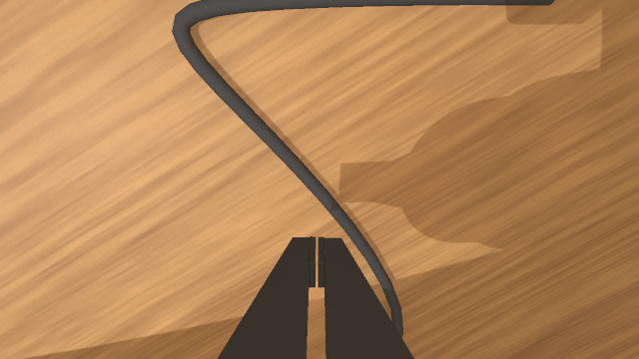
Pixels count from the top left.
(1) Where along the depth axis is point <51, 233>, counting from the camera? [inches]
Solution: 5.3
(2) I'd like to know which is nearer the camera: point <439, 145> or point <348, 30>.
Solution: point <348, 30>
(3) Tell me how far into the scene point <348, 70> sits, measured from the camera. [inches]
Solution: 5.0
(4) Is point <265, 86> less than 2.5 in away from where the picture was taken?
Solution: no
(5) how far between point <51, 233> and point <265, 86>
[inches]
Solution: 4.7
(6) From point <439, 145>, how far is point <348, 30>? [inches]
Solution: 2.7
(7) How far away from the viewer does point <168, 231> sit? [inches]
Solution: 5.6
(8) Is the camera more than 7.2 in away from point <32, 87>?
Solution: no
